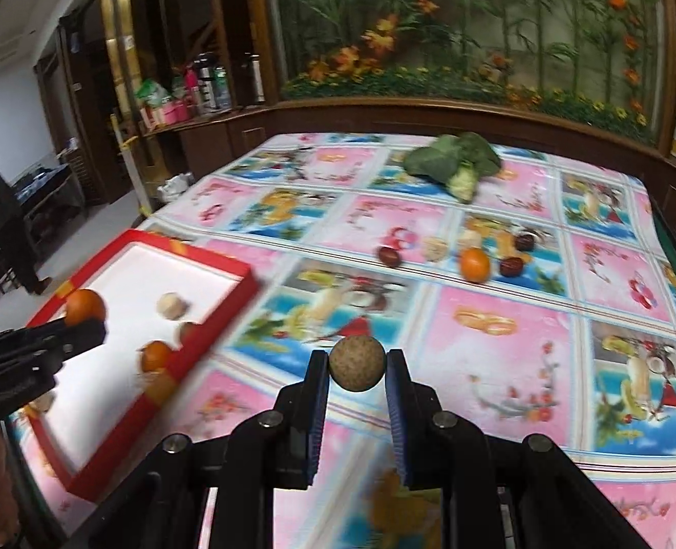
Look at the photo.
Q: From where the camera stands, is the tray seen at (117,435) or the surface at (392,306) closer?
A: The tray seen at (117,435)
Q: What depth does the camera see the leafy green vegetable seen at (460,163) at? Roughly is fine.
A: Around 35 cm
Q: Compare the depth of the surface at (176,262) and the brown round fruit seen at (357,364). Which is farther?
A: The surface at (176,262)
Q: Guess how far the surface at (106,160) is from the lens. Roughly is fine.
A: Around 263 cm
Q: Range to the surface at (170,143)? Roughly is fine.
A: Around 173 cm
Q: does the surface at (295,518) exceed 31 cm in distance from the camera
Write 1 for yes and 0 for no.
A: 0
